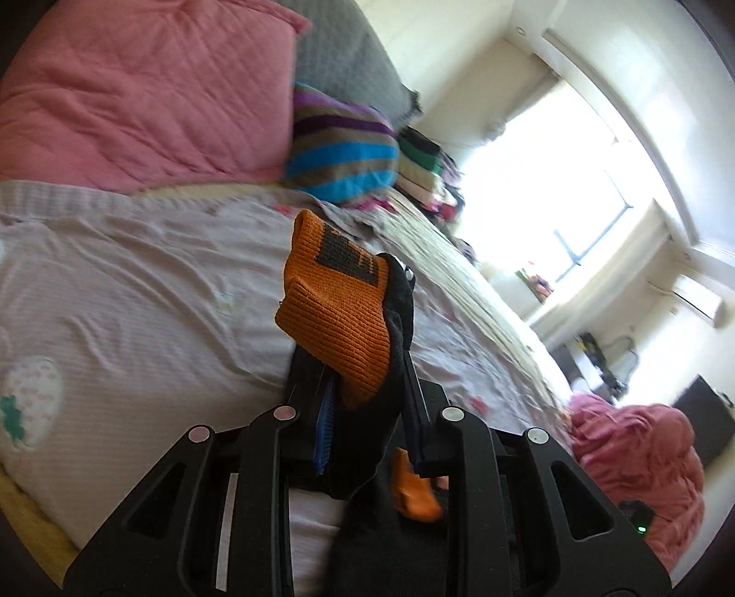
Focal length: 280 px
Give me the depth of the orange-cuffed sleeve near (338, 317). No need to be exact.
about 0.09 metres

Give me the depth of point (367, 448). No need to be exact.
about 0.10 metres

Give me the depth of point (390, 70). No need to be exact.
about 1.10 metres

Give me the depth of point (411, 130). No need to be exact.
about 1.73 metres

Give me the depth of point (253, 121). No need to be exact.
about 0.45 metres

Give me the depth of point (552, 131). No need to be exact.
about 2.10 metres

